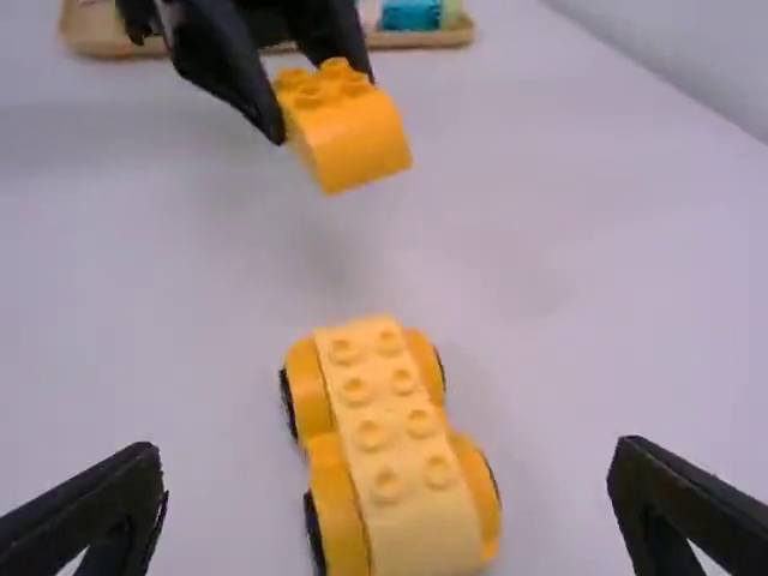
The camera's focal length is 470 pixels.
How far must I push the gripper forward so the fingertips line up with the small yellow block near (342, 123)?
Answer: About 8.4 centimeters.
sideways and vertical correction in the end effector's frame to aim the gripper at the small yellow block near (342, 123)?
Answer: 1.4 centimeters left; 5.7 centimeters up.
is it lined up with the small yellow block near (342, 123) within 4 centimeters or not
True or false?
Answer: False.
